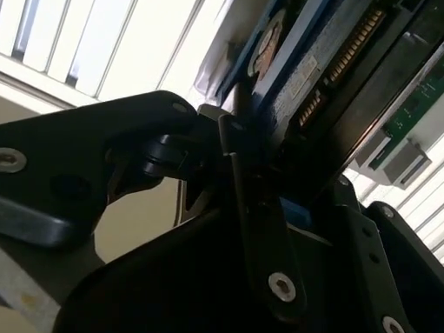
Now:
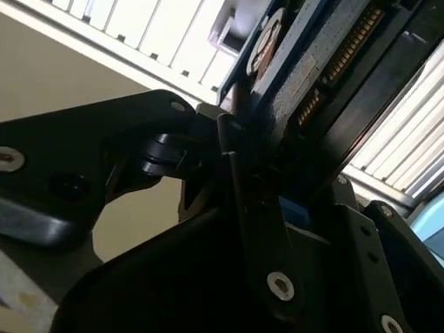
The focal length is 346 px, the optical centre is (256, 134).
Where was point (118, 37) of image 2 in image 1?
[66, 81]
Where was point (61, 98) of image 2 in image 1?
out of view
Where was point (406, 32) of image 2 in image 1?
moved
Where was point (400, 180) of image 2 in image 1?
out of view
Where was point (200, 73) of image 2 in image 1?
hidden
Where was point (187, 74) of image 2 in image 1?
hidden
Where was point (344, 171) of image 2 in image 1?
hidden
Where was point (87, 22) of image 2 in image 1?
[19, 60]
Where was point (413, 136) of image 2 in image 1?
out of view
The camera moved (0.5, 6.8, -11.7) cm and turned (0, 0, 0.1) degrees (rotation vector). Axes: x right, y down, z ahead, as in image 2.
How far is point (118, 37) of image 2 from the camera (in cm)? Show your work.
Match in image 1: (66, 81)
Lens distortion: small
Without the rotation = (66, 81) rotated by (0, 0, -0.1) degrees = (66, 81)
Shift in x = 66 - 118 = -52 px
Pixels from centre = 66 - 256 = -190 px
Depth = (focal length * move right - pixels from centre * move ahead) / shift = (346 * 0.5 - (-190) * (-11.7)) / (-52) = (173 - 2223) / (-52) = -2050 / (-52) = 39.4 cm
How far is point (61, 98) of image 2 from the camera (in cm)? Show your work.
Match in image 1: out of view, so can't triangulate
Estimated depth ≈ 42.7 cm
